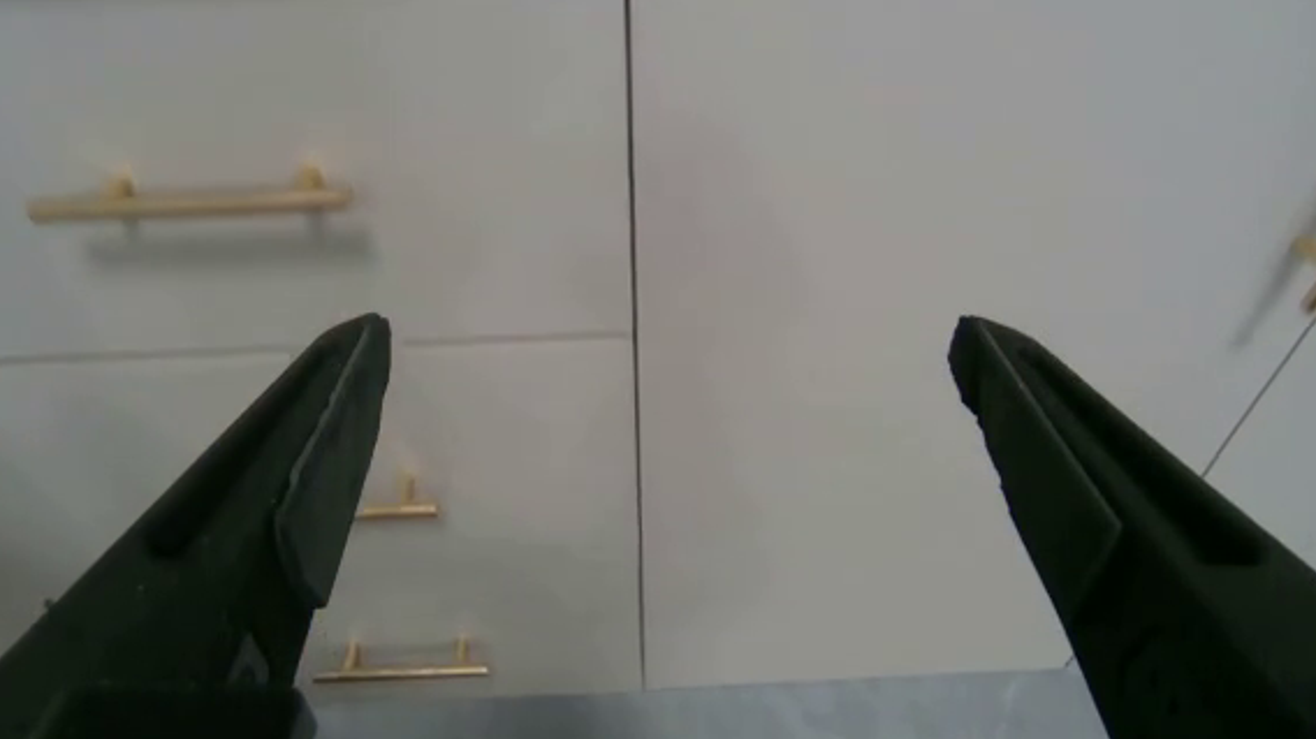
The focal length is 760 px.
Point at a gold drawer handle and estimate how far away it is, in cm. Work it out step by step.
Pixel: (316, 195)
Edges: (30, 202), (350, 189)
Size in the image = sqrt((350 - 30)**2 + (202 - 189)**2) = 320 px
Physical size ~ 13.4 cm
Depth = focal length * physical size / size in the image = 760 * 13.4 / 320 = 31.8 cm
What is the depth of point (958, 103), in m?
0.30
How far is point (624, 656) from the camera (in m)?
0.64
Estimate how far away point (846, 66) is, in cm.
29.3
